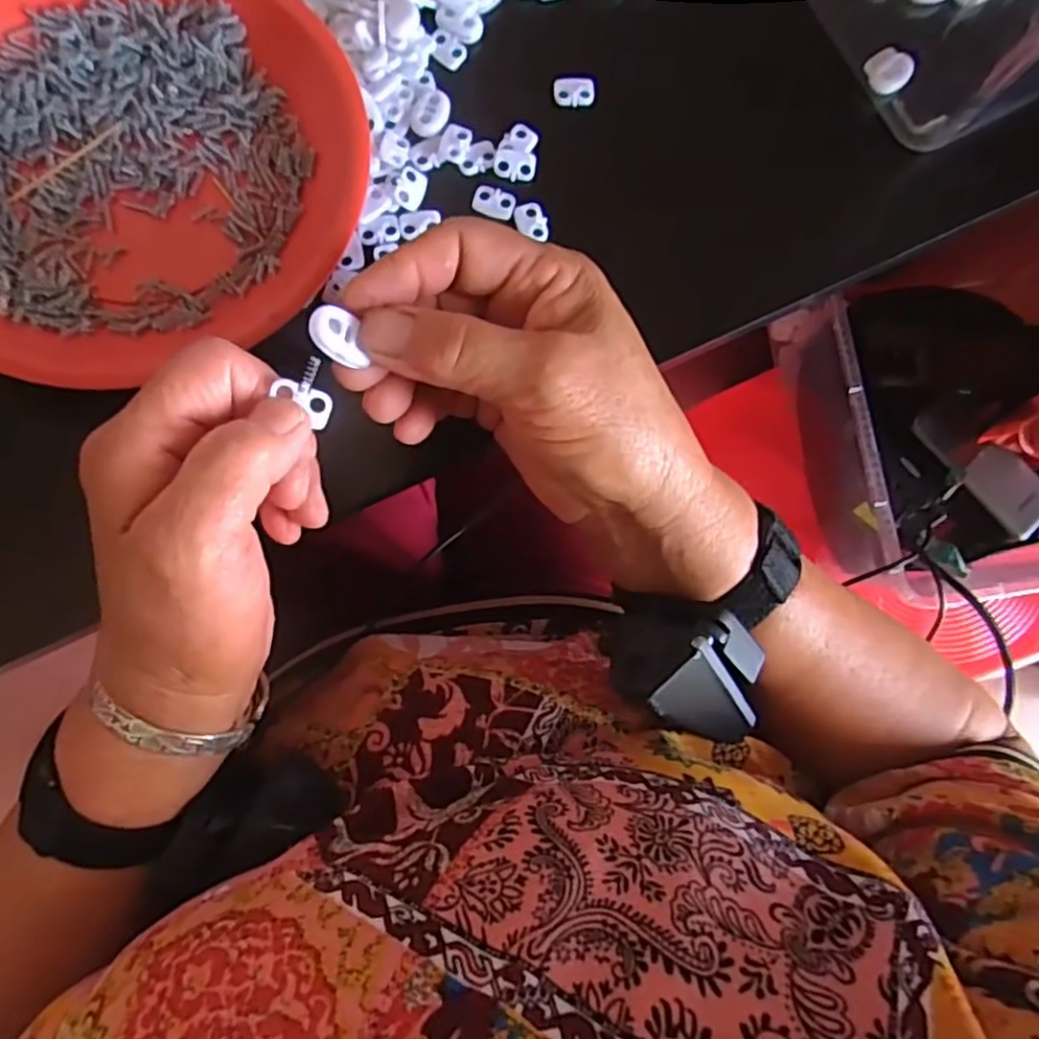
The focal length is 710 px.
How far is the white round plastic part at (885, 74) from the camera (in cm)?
33.7
